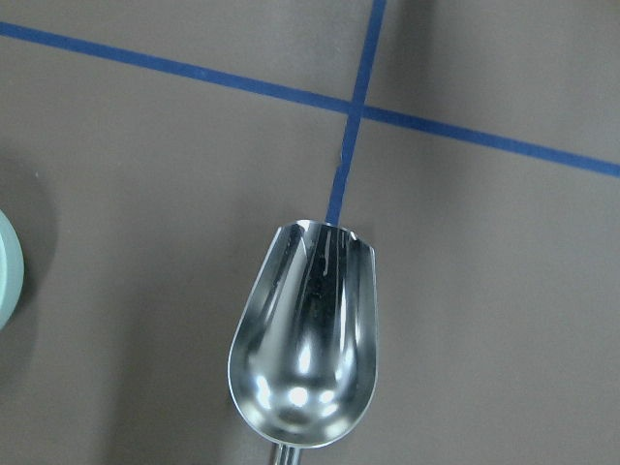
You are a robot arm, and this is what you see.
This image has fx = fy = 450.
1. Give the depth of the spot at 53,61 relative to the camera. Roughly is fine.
336mm
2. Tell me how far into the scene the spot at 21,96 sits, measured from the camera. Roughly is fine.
334mm
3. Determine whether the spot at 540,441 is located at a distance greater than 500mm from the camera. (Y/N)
N
